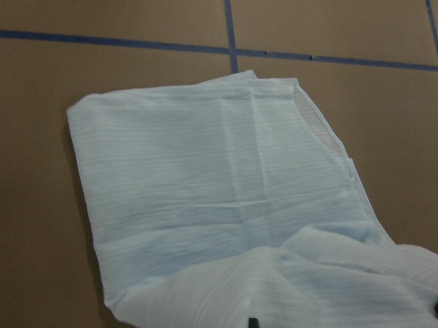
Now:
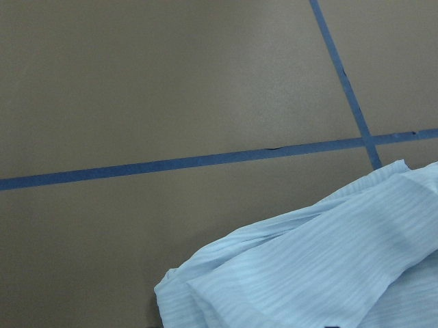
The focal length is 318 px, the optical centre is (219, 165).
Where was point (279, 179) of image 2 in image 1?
[164, 64]
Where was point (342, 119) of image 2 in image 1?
[218, 33]
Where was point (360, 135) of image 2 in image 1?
[228, 47]
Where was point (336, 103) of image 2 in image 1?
[217, 21]
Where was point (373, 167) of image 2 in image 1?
[231, 69]
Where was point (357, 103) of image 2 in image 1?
[232, 24]
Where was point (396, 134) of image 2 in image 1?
[253, 51]
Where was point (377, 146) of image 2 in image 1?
[238, 56]
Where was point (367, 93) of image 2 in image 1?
[241, 19]
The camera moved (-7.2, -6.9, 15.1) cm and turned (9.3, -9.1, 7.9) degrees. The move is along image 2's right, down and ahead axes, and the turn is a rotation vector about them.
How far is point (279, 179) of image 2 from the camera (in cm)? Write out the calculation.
Same point in image 1: (164, 64)
Lens distortion: small
Corrected for the turn = (164, 64) rotated by (-9.3, 9.1, -7.9) degrees = (207, 124)
Shift in x = 207 - 279 = -72 px
Pixels from centre = 207 - 219 = -12 px
Depth = (focal length * move right - pixels from centre * move ahead) / shift = (318 * (-7.2) - (-12) * 15.1) / (-72) = (-2289.6 - (-181.2)) / (-72) = -2108.4 / (-72) = 29.3 cm
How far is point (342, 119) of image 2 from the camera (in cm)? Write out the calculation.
Same point in image 1: (218, 33)
Lens distortion: small
Corrected for the turn = (218, 33) rotated by (-9.3, 9.1, -7.9) degrees = (254, 87)
Shift in x = 254 - 342 = -88 px
Pixels from centre = 254 - 219 = 35 px
Depth = (focal length * move right - pixels from centre * move ahead) / shift = (318 * (-7.2) - 35 * 15.1) / (-88) = (-2289.6 - 528.5) / (-88) = -2818.1 / (-88) = 32.0 cm
